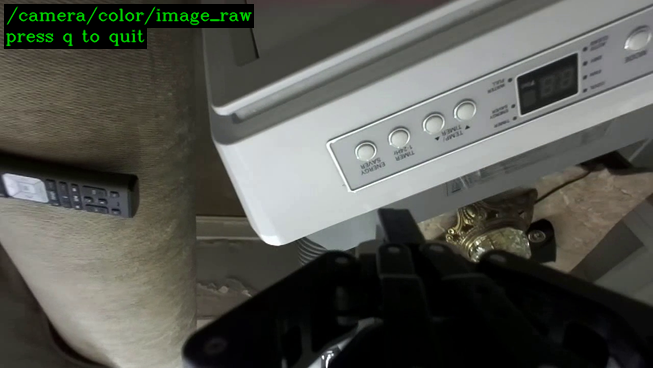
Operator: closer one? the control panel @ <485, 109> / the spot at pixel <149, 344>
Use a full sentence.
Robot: The control panel @ <485, 109> and the spot at pixel <149, 344> differ in depth, and the closer of them is the control panel @ <485, 109>.
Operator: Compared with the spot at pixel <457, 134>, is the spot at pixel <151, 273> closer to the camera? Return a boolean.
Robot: false
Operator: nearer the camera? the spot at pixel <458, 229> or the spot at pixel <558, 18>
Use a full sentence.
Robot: In this photo, of the spot at pixel <458, 229> and the spot at pixel <558, 18>, the one closer to the camera is the spot at pixel <558, 18>.
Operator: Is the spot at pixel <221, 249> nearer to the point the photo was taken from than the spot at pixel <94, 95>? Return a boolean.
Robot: false
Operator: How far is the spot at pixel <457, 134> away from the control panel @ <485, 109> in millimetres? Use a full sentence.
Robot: From the spot at pixel <457, 134> to the control panel @ <485, 109> it is 24 mm.
